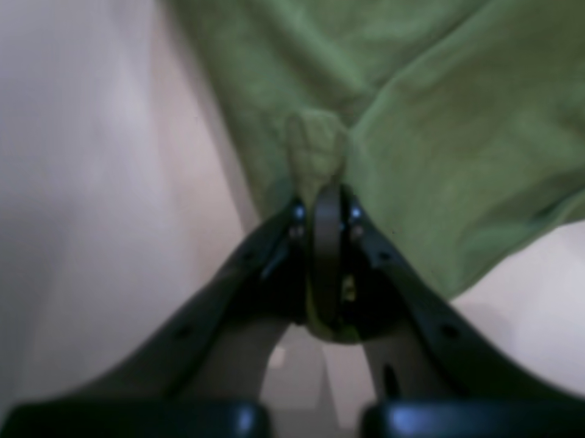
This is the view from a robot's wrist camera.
What's the distance to point column 56, row 287 from the camera position? In centimeters, please.
16.2 cm
Estimate the distance from the camera to point column 462, row 334. In centimeters, please.
6.0 cm
Depth estimate for point column 421, row 51, please. In centimeters, please.
13.3 cm
how far away is point column 428, row 128 from the camera in this shot
In centimeters, please.
13.6 cm
distance from camera to point column 300, row 362? In centimeters, please.
14.6 cm
Give me the range from the camera to point column 92, row 336. In centimeters, please.
15.9 cm
